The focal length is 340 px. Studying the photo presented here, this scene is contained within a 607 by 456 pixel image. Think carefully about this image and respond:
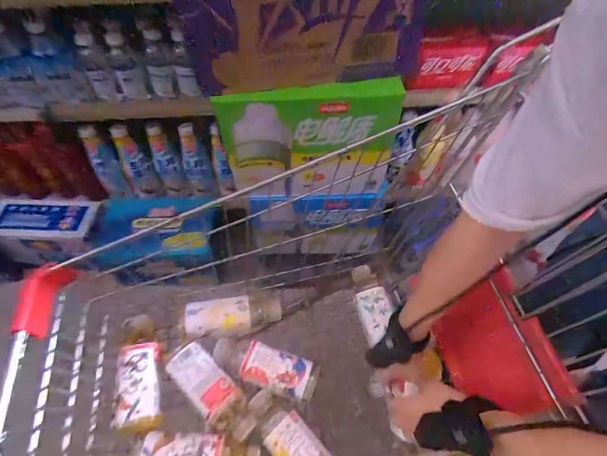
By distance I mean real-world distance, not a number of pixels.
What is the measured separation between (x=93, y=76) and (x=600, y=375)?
1013 mm

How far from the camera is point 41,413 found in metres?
0.415

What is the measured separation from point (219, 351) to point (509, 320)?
454mm

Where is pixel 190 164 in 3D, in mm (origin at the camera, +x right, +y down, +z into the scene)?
(-342, -193, 1039)

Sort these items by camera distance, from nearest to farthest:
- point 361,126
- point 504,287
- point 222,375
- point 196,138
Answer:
point 504,287
point 222,375
point 361,126
point 196,138

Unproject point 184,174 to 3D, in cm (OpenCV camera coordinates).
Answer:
(-36.8, -16.5, 106.2)

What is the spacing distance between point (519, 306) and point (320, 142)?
411 mm

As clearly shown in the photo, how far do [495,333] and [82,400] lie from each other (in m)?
0.571

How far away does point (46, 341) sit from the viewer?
0.449 m

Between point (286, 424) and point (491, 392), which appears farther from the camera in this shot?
point (286, 424)

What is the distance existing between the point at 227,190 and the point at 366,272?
2.028ft

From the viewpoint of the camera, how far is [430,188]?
1.842ft

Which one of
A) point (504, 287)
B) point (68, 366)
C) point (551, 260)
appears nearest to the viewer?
point (551, 260)

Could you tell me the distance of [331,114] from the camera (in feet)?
1.940

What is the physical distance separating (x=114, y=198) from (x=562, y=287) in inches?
46.70

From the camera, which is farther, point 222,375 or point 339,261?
point 339,261

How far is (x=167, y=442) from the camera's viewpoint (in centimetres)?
49.8

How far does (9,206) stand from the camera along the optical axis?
1.032 meters

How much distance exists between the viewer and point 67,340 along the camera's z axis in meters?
0.483

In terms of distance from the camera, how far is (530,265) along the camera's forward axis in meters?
0.399

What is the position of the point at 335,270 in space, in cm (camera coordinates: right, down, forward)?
(6.7, 8.8, 71.6)

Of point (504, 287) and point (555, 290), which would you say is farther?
point (504, 287)

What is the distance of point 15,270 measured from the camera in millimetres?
1075
